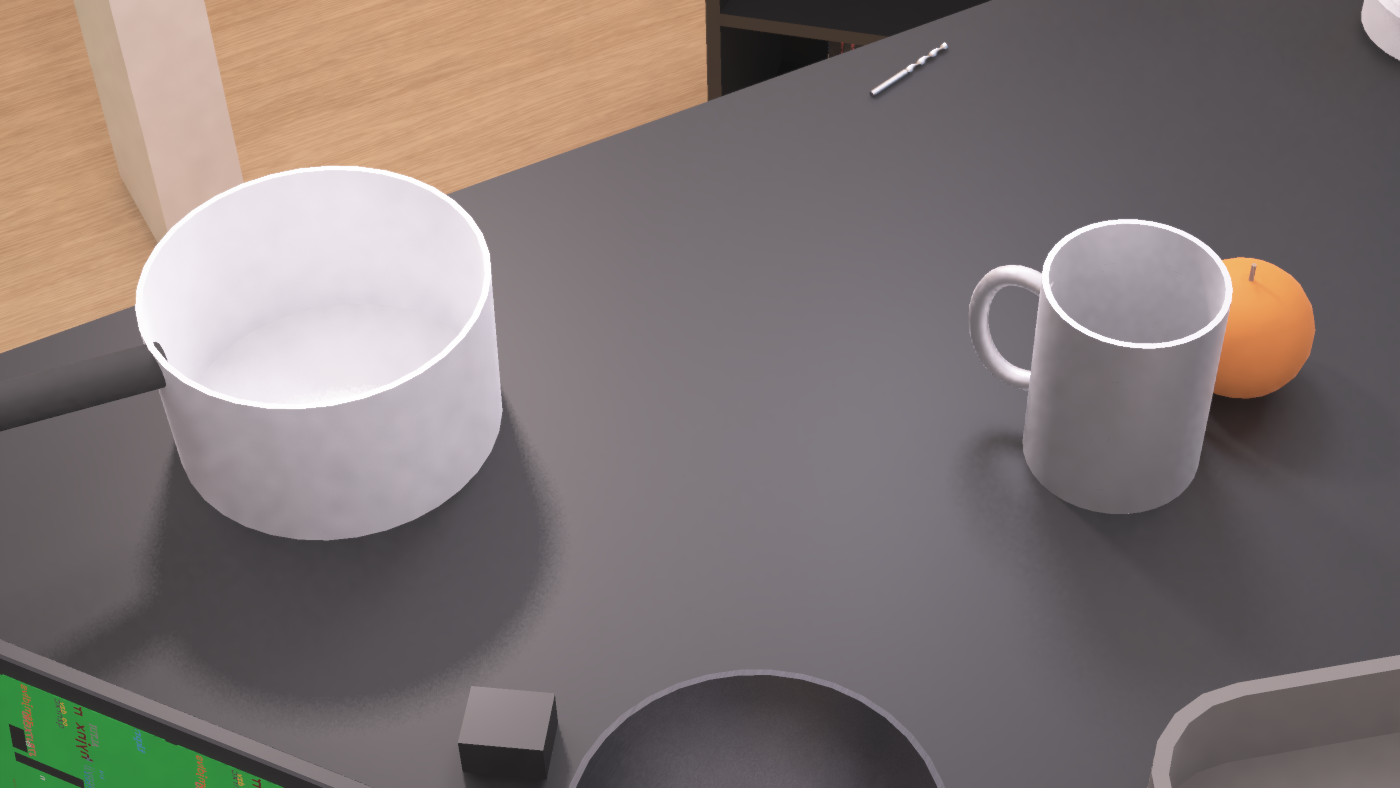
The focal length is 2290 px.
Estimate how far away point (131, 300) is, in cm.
260.8
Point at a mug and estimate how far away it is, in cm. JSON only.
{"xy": [1105, 390], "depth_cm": 105.2}
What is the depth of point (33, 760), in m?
0.848
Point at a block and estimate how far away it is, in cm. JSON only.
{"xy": [508, 732], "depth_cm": 100.0}
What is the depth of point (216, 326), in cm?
118.2
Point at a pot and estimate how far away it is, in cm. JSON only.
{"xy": [305, 332], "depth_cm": 120.4}
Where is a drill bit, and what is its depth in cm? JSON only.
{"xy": [906, 71], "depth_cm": 134.6}
